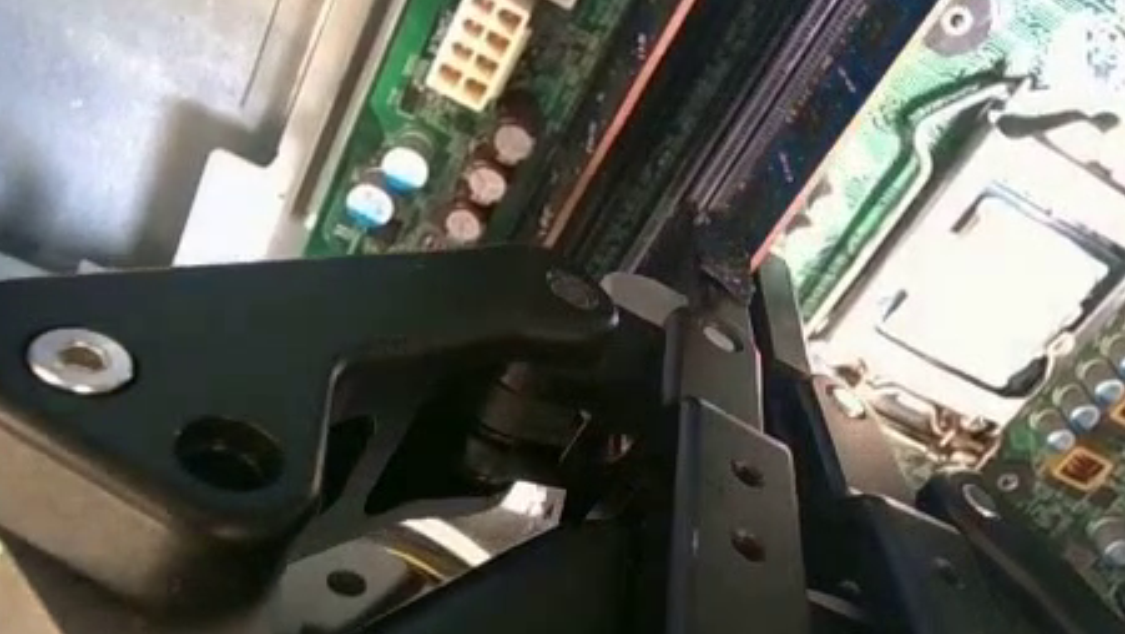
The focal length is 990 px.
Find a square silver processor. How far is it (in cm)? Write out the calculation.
Pixel: (1026, 248)
Edges: (905, 387), (1093, 174)
Size in pixels = √((1093 - 905)² + (387 - 174)²) = 284 px
True size ≈ 5.4 cm
Depth = focal length · true size / size in pixels = 990 · 5.4 / 284 = 18.8 cm
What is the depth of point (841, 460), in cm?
11.2
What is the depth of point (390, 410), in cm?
9.1
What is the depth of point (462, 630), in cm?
7.1
